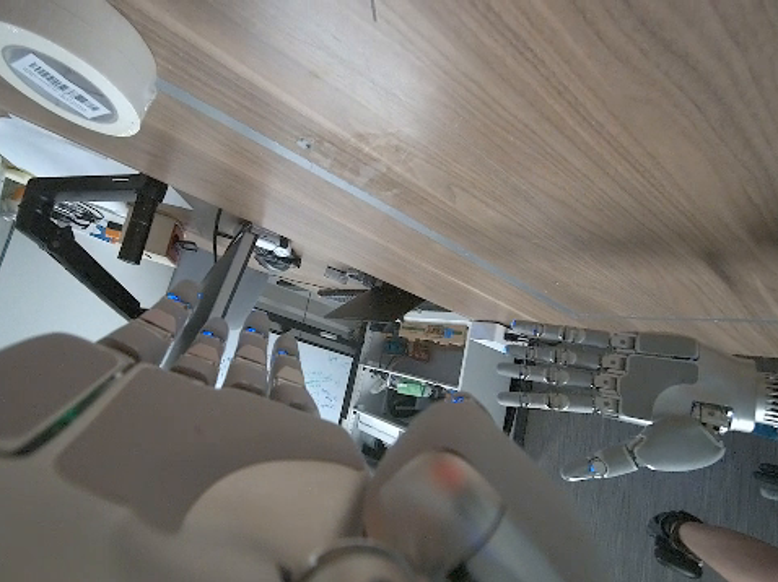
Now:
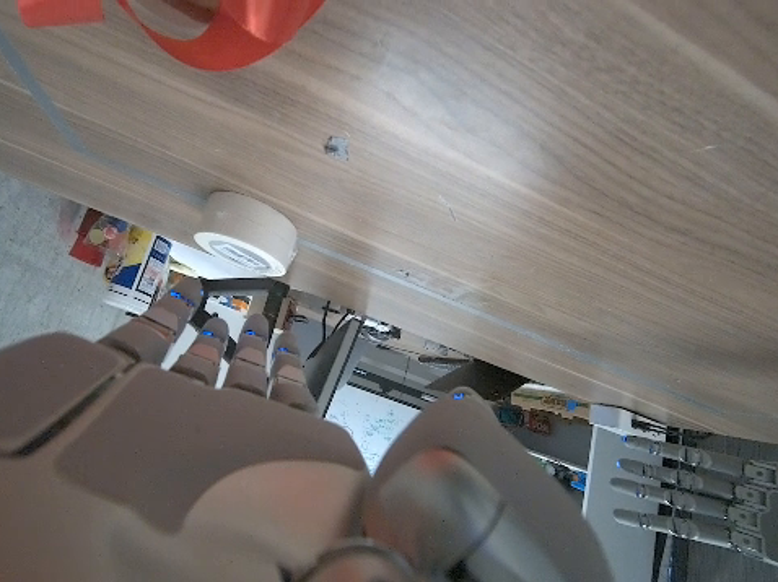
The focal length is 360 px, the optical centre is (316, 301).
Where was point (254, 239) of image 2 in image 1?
[79, 46]
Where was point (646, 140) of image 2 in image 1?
out of view
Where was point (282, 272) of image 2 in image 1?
[137, 127]
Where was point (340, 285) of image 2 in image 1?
[228, 175]
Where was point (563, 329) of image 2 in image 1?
[470, 223]
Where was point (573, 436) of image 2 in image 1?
[448, 361]
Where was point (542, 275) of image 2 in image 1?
[467, 133]
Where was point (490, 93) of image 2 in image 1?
out of view
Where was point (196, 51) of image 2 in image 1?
out of view
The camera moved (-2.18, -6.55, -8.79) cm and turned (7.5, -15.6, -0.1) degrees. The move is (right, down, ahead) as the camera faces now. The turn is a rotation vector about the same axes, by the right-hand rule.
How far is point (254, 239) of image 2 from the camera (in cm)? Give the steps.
Match in image 1: (79, 46)
Lens distortion: small, but non-square pixels can throw off triangulation
Depth by eye ≈ 39.0 cm
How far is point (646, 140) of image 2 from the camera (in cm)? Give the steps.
Match in image 1: out of view, so can't triangulate
Depth by eye ≈ 18.4 cm
